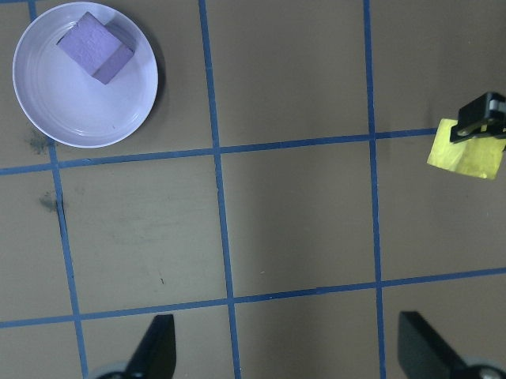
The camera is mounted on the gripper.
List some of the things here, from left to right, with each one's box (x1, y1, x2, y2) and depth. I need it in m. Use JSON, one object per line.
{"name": "white plate", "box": [13, 2, 158, 148], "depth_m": 0.529}
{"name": "purple block", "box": [57, 12, 134, 84], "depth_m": 0.469}

